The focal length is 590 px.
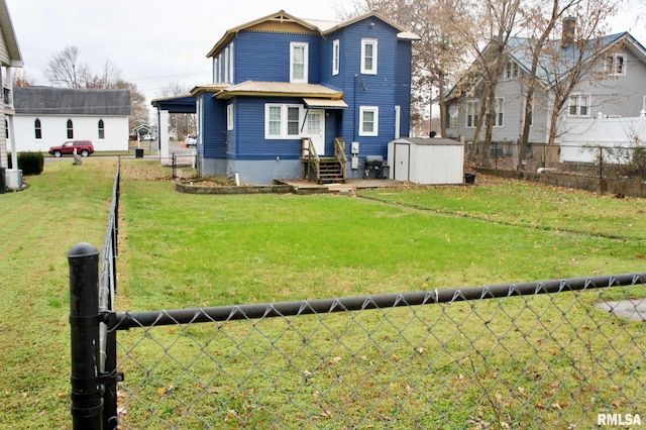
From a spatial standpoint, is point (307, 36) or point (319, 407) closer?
point (319, 407)

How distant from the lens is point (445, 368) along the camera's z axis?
536 centimetres

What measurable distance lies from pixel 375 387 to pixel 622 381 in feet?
7.02

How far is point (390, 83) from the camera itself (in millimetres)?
27734

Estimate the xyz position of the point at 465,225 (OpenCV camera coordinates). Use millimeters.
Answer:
(3453, 256, 14375)

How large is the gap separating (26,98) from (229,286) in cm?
5285

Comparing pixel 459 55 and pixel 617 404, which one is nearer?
pixel 617 404

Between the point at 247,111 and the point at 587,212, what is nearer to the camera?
the point at 587,212

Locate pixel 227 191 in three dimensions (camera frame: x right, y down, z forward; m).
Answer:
(-3.61, -0.90, 22.50)

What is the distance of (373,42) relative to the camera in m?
27.1

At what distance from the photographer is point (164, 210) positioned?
16.7 metres

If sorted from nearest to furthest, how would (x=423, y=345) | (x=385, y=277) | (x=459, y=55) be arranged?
(x=423, y=345)
(x=385, y=277)
(x=459, y=55)

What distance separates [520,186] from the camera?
81.4 ft

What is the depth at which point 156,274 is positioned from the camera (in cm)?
906

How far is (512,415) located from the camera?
447cm

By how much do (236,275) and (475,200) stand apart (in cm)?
1277

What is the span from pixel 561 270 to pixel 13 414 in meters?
8.02

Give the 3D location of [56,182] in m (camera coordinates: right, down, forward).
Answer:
(-10.39, -1.28, 23.14)

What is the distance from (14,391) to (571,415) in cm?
430

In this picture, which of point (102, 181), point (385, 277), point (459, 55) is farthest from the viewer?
point (459, 55)

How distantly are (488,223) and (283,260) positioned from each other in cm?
670

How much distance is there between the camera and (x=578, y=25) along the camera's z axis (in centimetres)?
2820

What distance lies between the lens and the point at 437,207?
18266mm
